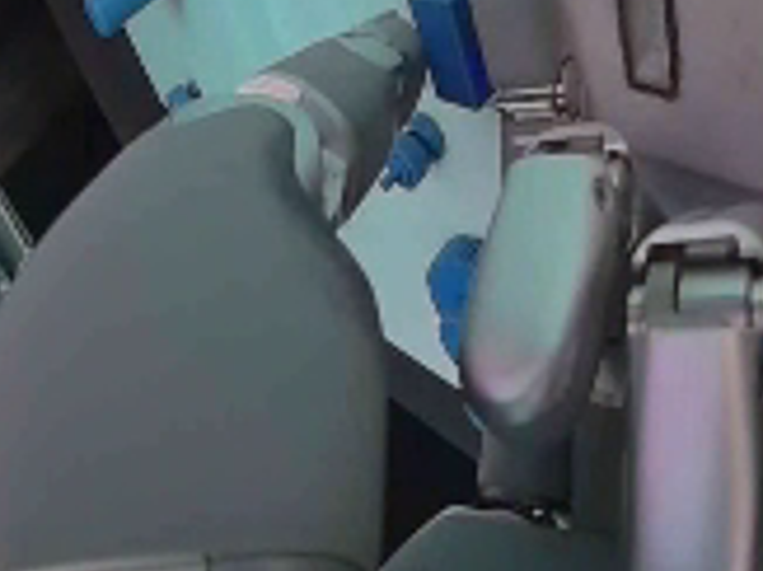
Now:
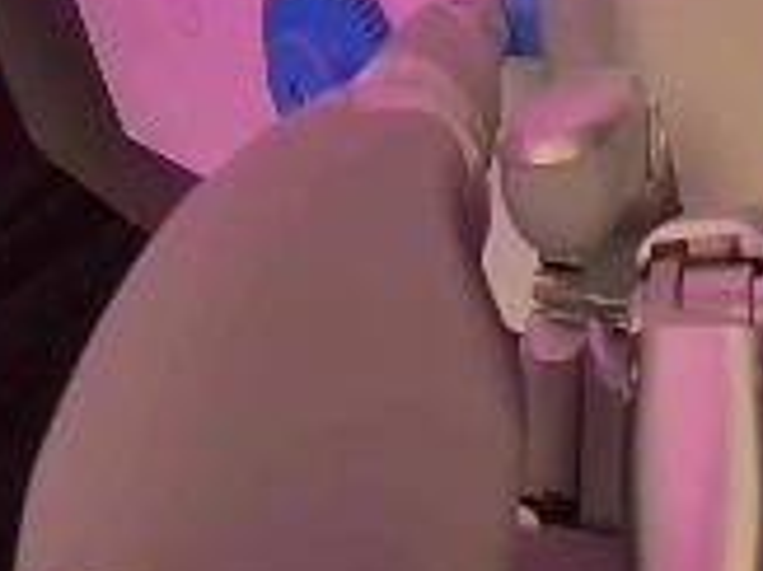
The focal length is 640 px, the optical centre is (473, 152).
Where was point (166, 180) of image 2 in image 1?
hidden
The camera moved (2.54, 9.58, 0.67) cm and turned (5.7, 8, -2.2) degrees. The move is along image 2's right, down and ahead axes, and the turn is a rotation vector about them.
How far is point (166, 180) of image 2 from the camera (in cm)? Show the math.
In image 1: hidden, so can't triangulate
Estimated depth ~ 36.5 cm
